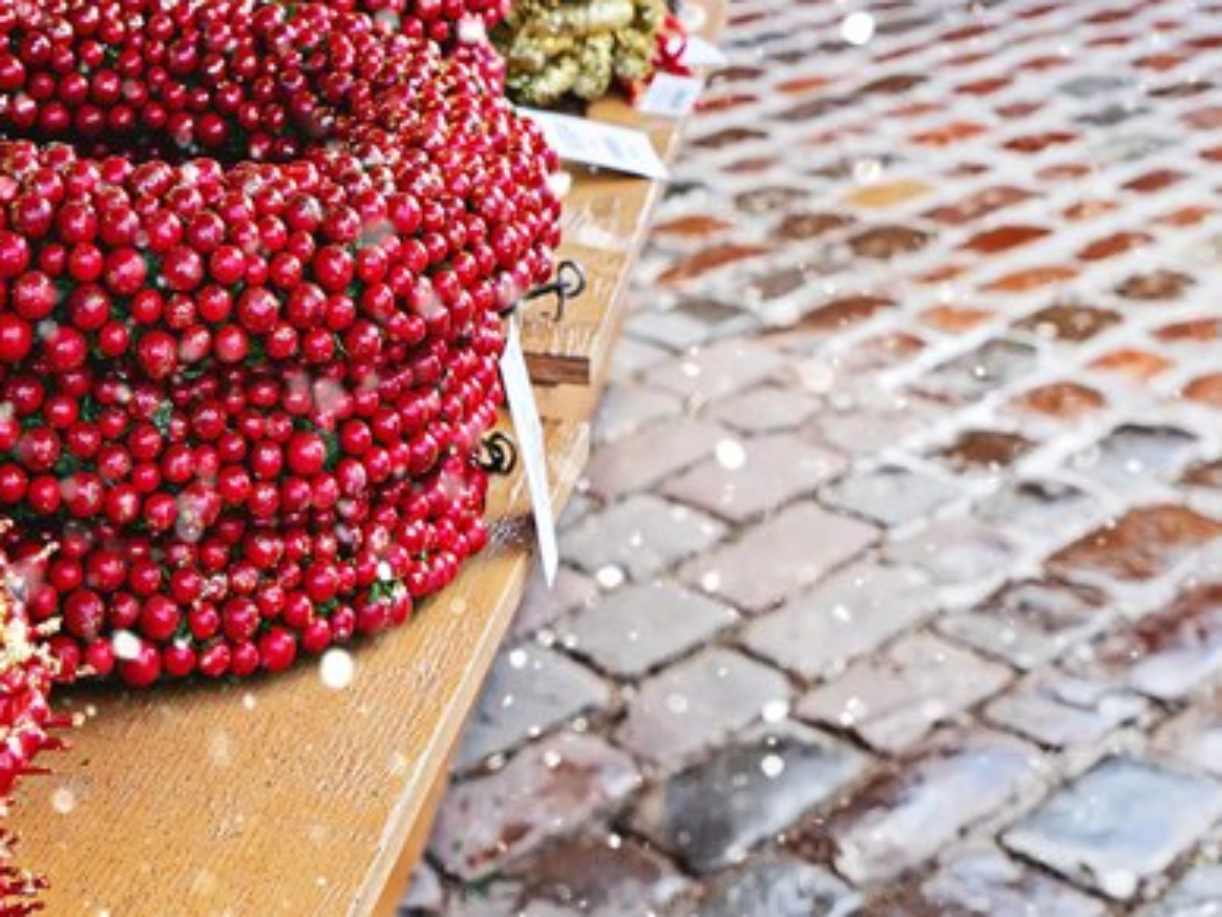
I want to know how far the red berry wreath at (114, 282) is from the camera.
approximately 1.10 m

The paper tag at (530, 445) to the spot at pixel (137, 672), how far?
approximately 0.20 m

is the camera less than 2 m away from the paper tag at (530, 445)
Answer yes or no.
yes

